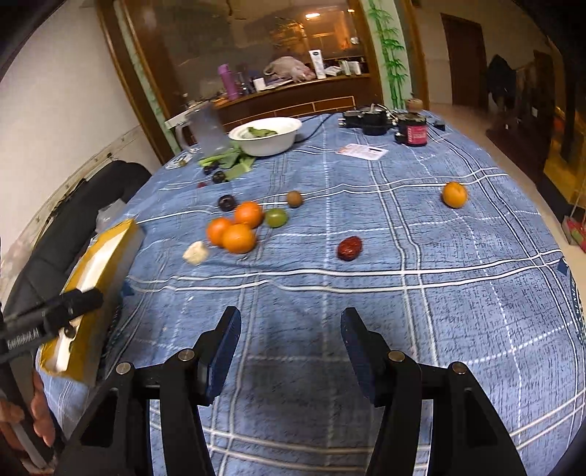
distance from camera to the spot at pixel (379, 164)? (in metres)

0.31 m

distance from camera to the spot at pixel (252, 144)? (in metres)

0.39 m

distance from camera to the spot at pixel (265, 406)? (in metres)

0.13 m

